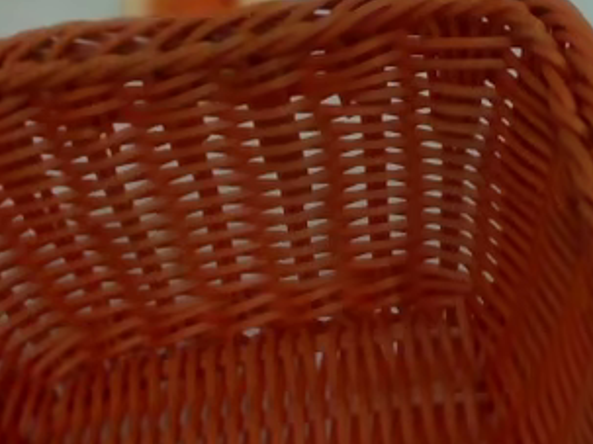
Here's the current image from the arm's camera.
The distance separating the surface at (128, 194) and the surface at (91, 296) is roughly 4 cm.
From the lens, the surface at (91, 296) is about 37 cm away.
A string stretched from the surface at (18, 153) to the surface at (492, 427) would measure 16 cm.
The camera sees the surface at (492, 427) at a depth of 35 cm.
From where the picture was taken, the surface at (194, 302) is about 38 cm away.
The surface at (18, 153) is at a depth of 33 cm.
